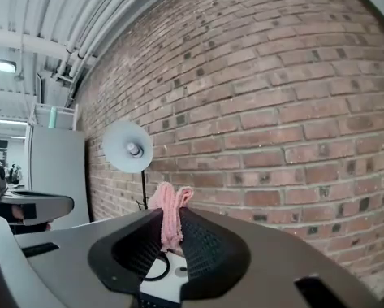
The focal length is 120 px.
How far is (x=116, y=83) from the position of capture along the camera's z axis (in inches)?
29.78

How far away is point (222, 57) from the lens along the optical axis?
397 mm

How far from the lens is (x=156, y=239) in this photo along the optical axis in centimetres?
9.0

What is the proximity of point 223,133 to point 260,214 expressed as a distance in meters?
0.284

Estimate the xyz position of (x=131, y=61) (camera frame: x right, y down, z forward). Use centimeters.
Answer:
(-41.9, -66.7, 67.4)

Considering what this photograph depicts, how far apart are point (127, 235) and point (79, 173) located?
50.12 inches

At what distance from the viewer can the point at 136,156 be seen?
1.151ft

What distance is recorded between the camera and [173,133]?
1.640 ft

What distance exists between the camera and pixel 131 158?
0.352m

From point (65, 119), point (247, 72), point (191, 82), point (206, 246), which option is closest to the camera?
point (206, 246)

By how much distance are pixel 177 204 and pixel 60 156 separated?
1.244 metres

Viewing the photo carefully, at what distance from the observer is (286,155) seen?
0.317 m

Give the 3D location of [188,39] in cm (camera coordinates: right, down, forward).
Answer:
(-0.2, -55.6, 46.2)

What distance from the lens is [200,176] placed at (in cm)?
44.4

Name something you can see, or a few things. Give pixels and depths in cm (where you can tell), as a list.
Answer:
- brick wall (307, 98)
- pink cloth (170, 199): 10.6 cm

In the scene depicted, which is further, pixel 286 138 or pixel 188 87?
pixel 188 87

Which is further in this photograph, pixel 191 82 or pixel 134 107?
pixel 134 107

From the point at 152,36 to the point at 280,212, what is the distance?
3.607 feet
